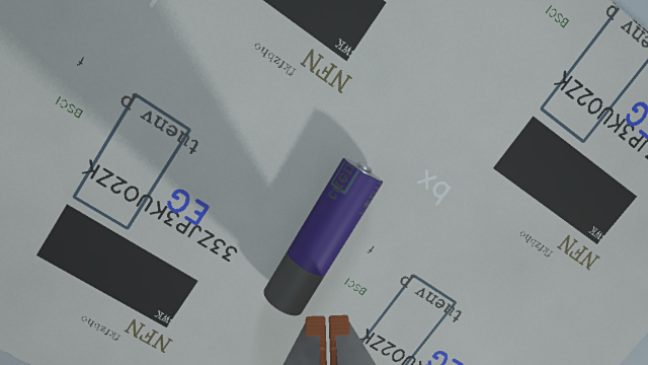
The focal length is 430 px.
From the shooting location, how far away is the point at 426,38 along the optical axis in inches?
5.14

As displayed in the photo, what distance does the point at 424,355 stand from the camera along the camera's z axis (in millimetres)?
154

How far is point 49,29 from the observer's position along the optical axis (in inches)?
4.90

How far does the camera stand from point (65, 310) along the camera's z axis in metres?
0.143

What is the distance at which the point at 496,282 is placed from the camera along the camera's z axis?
0.150m

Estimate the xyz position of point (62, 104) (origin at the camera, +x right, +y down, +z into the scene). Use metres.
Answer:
(-0.078, -0.023, 0.129)

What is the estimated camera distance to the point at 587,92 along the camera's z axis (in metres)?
0.137

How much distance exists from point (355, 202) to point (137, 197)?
0.069 meters

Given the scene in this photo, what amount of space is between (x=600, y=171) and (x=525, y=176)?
0.025 meters

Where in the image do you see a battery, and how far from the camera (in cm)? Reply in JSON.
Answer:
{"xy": [322, 236], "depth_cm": 12.7}

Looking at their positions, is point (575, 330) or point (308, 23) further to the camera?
point (575, 330)

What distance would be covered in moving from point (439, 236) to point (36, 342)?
0.140m

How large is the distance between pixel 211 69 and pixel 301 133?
0.033 meters

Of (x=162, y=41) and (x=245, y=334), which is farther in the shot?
(x=245, y=334)

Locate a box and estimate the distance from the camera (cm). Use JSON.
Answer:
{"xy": [247, 135], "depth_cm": 13.4}

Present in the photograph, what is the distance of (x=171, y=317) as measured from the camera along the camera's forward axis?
5.74 inches

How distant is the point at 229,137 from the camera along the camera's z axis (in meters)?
0.134

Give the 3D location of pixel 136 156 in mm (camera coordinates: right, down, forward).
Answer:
(-58, -8, 133)
